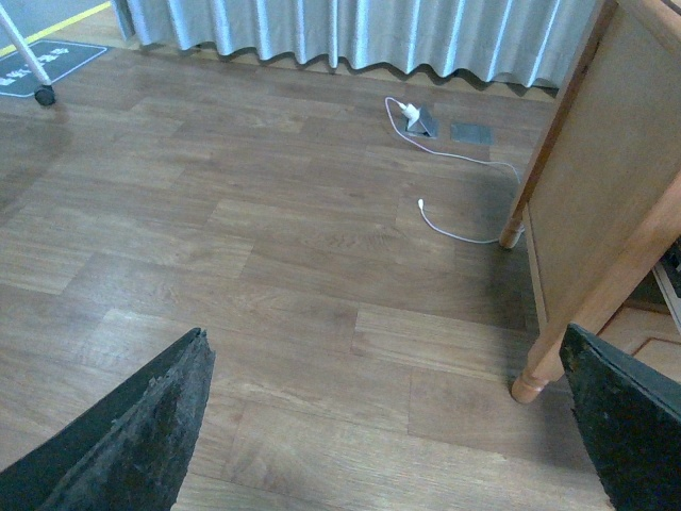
Question: Determine whether the surface at (494, 225) is located at a distance greater than 70 centimetres from the camera.
Answer: Yes

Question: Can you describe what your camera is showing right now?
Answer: I see a wood-look floor with a white cable lying on it, a wooden piece of furniture on the right, a pale curtain at the back, and my dark gripper fingers at the bottom corners.

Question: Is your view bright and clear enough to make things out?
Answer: Yes, the scene is evenly lit and reasonably clear.

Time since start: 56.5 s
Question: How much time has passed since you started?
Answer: 56.5 seconds

Question: Tell me: the surface at (433, 391) or the point at (420, 119), which is nearer the camera?
Answer: The surface at (433, 391)

